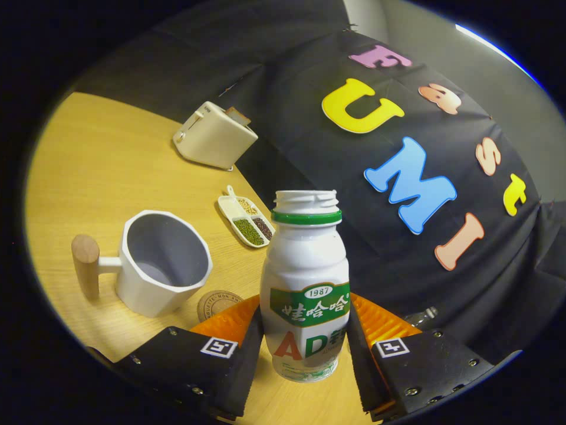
**Question:** which one is more distant pixel <377, 114> or pixel <272, 86>
Reply in plain English.
**Answer:** Of pixel <377, 114> and pixel <272, 86>, the camera is farther from pixel <272, 86>.

**Question:** Is pixel <473, 199> or is pixel <394, 95> the farther one from the camera? Reply in plain English.
**Answer:** Ranking pixel <473, 199> and pixel <394, 95> by depth, the farther comes out as pixel <394, 95>.

**Question:** What is the Euclidean distance between pixel <394, 95> and pixel <473, 199>? Reply in plain English.
**Answer:** The vector from pixel <394, 95> to pixel <473, 199> has a length of 0.615 m.

**Question:** Report the point-to-point distance between pixel <377, 187> and pixel <217, 206>. Reply in plain English.
**Answer:** Measured in 3D, the distance from pixel <377, 187> to pixel <217, 206> is 0.550 m.

**Question:** Which is nearer to us in this shot, pixel <217, 206> or pixel <341, 182>? Reply in plain English.
**Answer:** Of pixel <217, 206> and pixel <341, 182>, the shallower in depth is pixel <217, 206>.

**Question:** How far apart, point to point, are pixel <377, 114> and pixel <341, 182>? Reply in plain English.
**Answer:** The 3D distance between pixel <377, 114> and pixel <341, 182> comes to 0.384 m.

**Question:** How far off is pixel <377, 187> from whoever took this picture? Reply in plain English.
**Answer:** In this image, the depth of pixel <377, 187> is roughly 0.645 m.

